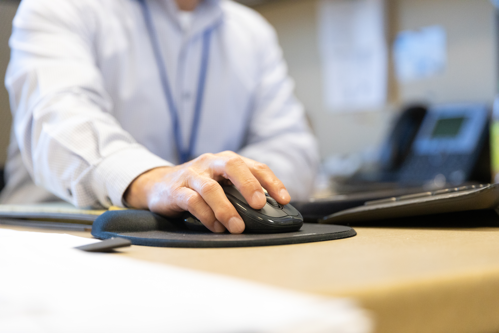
Relative to the camera, the black computer mouse located at column 255, row 217 sits at a depth of 56.6 cm.
Relative to the camera, the desk phone located at column 446, row 144 sits at a depth of 142.9 cm.
Relative to the camera, the blurred document located at column 420, row 53 sits at a depth of 178.6 cm.
Relative to the camera, the point at column 130, row 34 sits at a depth of 91.5 cm.
Relative to the camera, the shirt cuff located at column 123, row 173 sits at a depth of 65.6 cm.
Relative to the camera, the dark desk mat located at column 187, row 238 sits at a depth of 54.6 cm.
